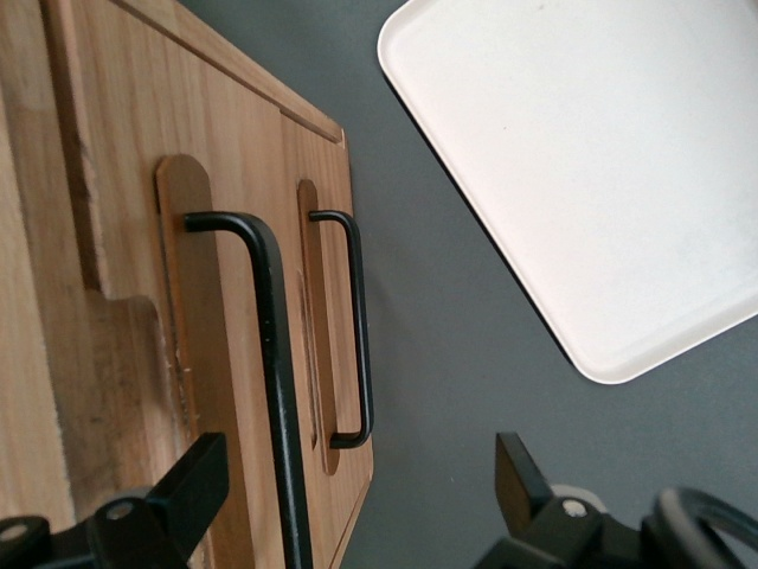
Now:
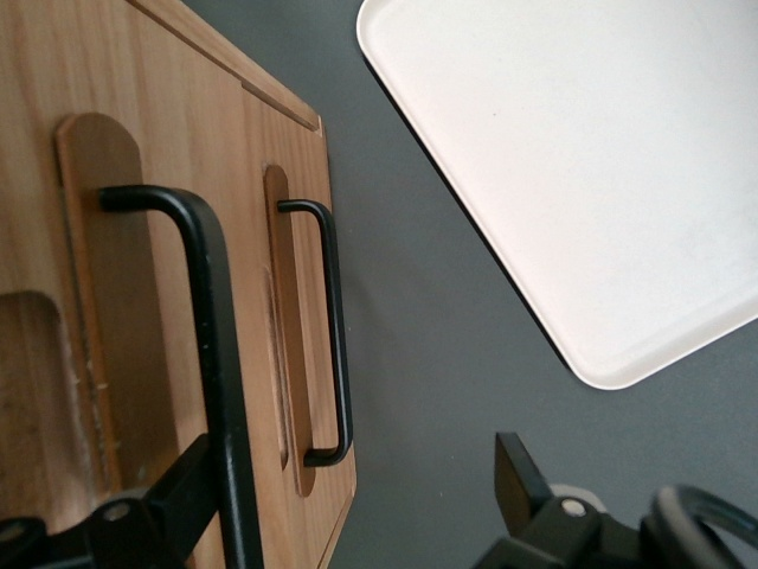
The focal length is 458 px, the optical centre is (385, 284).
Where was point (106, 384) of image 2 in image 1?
[189, 368]
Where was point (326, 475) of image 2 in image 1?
[348, 458]
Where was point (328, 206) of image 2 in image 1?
[351, 213]
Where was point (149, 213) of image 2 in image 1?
[217, 232]
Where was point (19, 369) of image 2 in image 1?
[133, 355]
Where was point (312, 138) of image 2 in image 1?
[336, 150]
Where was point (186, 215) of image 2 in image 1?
[253, 235]
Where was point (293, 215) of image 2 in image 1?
[321, 223]
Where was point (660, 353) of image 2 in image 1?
[657, 351]
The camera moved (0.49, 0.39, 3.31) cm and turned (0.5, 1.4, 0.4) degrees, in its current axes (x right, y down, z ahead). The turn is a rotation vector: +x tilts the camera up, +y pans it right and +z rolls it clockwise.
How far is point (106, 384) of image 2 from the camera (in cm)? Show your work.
Same point in image 1: (189, 368)
Lens distortion: small
Corrected for the turn = (189, 368) rotated by (-0.5, -1.4, -0.4) degrees = (176, 374)
Disparity in x = 176 - 106 = 70 px
Pixels from centre = 176 - 385 = -209 px
Depth = (focal length * move right - pixels from centre * move ahead) / disparity = (458 * 0.49 - (-209) * 3.31) / 70 = (224.42 - (-691.79)) / 70 = 916.21 / 70 = 13.1 cm
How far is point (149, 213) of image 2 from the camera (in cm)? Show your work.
Same point in image 1: (217, 232)
Lens distortion: small
Corrected for the turn = (217, 232) rotated by (-0.5, -1.4, -0.4) degrees = (204, 237)
Disparity in x = 204 - 149 = 55 px
Pixels from centre = 204 - 385 = -181 px
Depth = (focal length * move right - pixels from centre * move ahead) / disparity = (458 * 0.49 - (-181) * 3.31) / 55 = (224.42 - (-599.11)) / 55 = 823.53 / 55 = 15.0 cm
